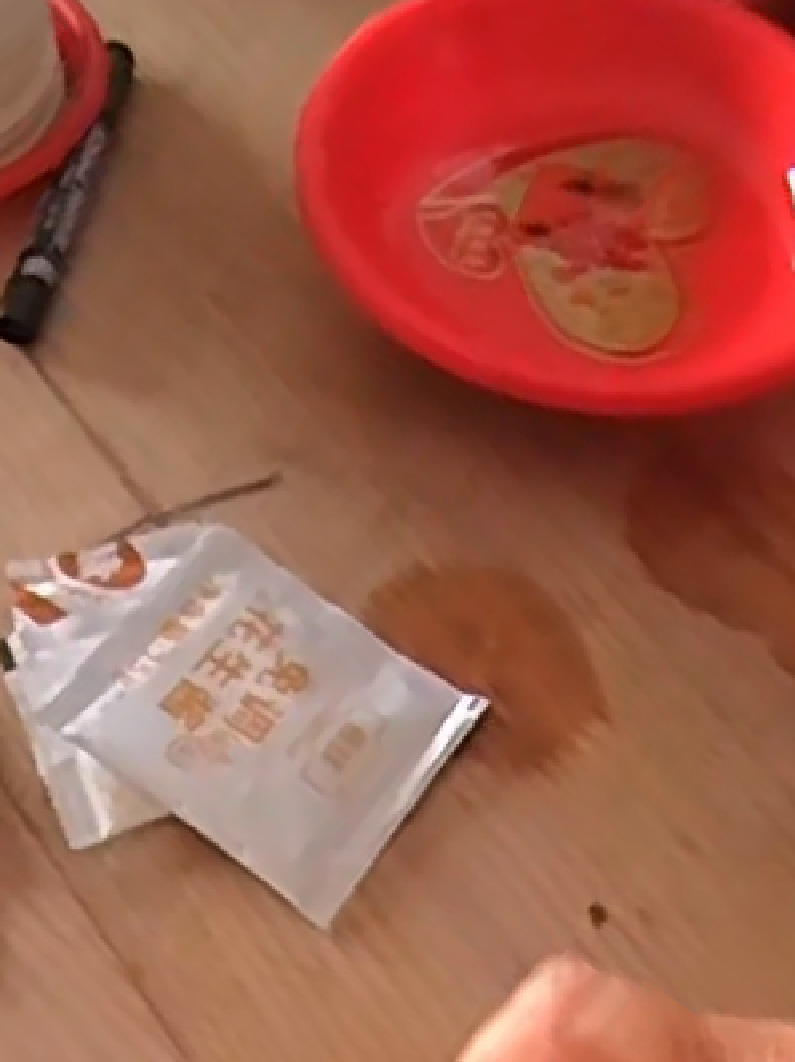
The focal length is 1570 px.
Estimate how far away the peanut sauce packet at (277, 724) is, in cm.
43.5
